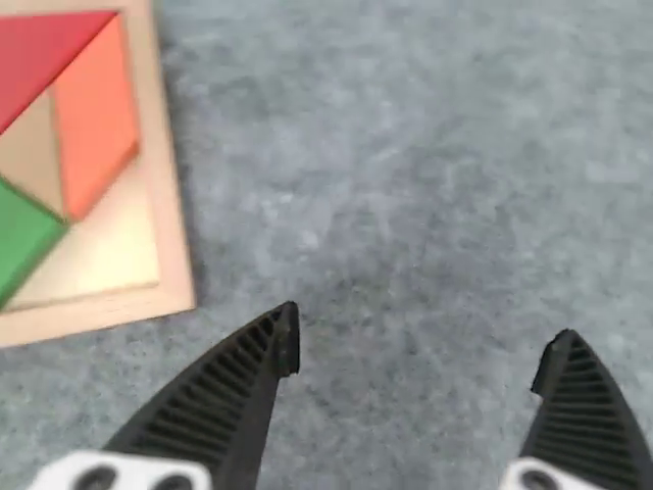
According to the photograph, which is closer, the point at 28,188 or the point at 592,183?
the point at 28,188

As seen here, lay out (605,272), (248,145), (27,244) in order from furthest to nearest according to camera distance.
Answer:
(605,272)
(248,145)
(27,244)

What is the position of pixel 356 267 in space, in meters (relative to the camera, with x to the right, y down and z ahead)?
(0.008, 0.009, 0.179)

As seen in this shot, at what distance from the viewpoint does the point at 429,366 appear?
0.179 metres

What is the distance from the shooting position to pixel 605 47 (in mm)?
222

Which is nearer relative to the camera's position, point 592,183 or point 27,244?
point 27,244

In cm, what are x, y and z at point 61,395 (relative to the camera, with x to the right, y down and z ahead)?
(-9.1, 5.0, 15.4)

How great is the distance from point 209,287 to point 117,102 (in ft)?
0.242

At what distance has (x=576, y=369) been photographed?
4.03 inches

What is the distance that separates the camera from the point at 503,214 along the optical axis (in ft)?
0.642

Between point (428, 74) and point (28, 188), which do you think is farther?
point (428, 74)

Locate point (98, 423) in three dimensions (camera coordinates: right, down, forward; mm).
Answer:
(-79, 59, 154)

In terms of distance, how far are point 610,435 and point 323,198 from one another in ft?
0.406

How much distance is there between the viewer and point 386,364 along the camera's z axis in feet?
0.576

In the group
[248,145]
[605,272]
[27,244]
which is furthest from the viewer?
[605,272]

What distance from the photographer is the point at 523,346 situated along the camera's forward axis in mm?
188

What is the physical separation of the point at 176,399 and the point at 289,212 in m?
0.100

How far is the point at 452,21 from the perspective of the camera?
0.677 ft

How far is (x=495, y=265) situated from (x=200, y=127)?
131 mm

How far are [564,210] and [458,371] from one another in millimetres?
85

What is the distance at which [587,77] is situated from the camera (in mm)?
216

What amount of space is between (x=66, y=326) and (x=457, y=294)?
141mm

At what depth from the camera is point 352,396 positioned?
17.1 cm
